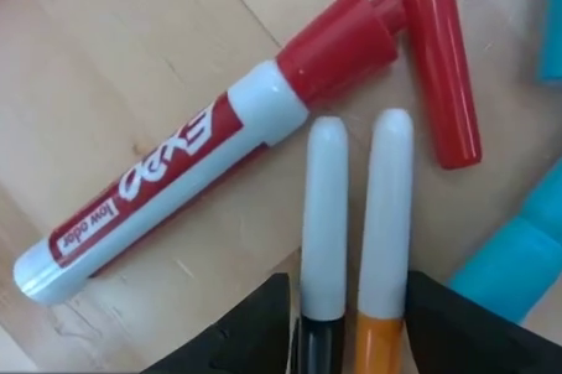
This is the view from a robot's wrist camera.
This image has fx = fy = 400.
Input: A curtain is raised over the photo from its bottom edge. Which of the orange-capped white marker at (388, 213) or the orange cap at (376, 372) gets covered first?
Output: the orange cap
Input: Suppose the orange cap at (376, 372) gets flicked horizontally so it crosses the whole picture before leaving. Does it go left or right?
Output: left
